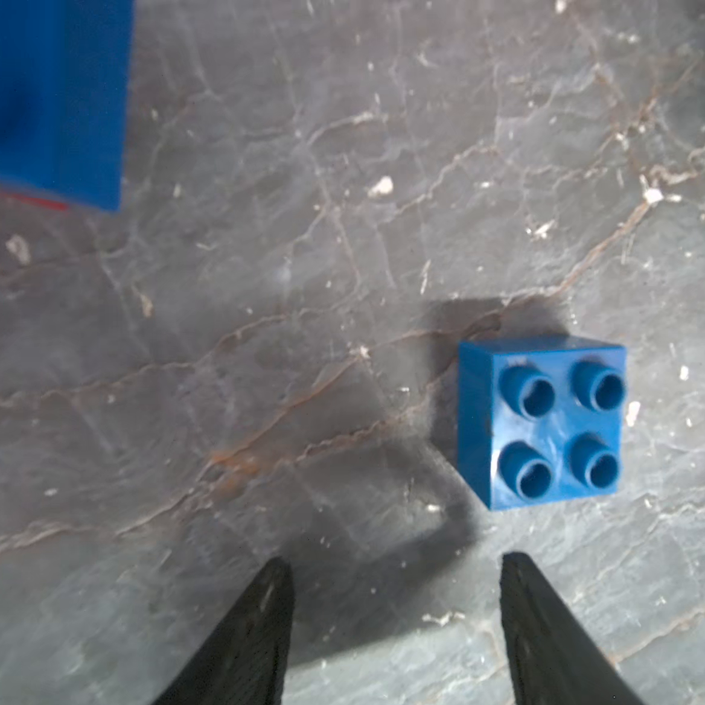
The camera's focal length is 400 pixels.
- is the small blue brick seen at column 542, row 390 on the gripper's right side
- yes
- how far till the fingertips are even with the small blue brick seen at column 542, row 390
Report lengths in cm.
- 1.1 cm
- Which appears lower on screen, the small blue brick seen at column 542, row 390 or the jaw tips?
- the jaw tips
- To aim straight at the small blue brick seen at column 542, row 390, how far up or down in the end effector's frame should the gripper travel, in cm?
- 4.3 cm up
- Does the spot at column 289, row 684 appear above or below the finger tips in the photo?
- below
